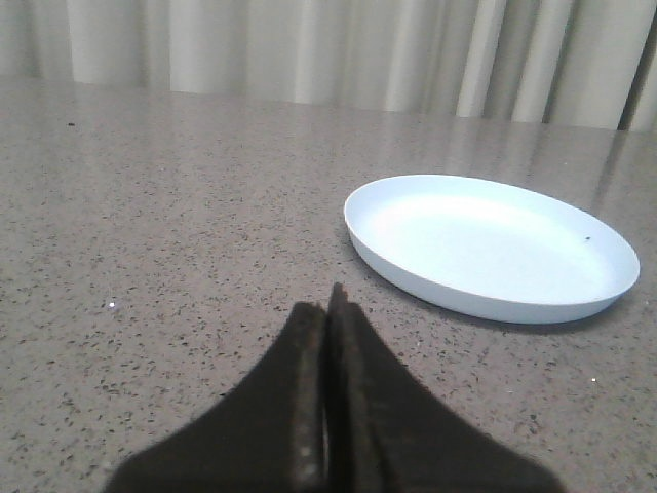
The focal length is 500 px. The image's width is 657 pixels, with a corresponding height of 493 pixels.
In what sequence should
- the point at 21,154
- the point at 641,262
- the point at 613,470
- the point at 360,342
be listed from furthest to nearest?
the point at 21,154, the point at 641,262, the point at 613,470, the point at 360,342

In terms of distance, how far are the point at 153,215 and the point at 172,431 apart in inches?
7.42

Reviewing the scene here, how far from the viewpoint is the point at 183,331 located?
0.784 ft

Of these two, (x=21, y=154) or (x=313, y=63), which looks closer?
(x=21, y=154)

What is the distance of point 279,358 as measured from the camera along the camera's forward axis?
0.090 metres

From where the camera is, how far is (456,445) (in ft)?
0.213

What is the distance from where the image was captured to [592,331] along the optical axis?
0.269 metres

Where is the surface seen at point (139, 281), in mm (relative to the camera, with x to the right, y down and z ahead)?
(-103, 31, 274)

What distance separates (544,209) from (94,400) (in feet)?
1.064

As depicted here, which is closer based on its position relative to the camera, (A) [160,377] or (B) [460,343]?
(A) [160,377]

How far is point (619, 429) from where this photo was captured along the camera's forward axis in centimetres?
20.6

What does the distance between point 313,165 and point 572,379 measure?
304mm

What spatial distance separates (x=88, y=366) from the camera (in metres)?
0.213

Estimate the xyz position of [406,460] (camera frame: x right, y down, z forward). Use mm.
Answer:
(9, 28, 61)

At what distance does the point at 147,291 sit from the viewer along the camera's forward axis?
0.873 ft

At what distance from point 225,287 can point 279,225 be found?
0.087m

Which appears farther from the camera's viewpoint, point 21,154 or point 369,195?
point 21,154

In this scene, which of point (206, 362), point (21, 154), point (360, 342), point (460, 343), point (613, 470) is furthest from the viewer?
point (21, 154)

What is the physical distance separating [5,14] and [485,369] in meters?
0.765

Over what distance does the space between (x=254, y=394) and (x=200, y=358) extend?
157mm

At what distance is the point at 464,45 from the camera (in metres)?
0.717

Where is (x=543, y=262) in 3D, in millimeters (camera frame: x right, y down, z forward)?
(142, 26, 335)

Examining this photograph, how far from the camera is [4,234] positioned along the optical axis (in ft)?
1.008
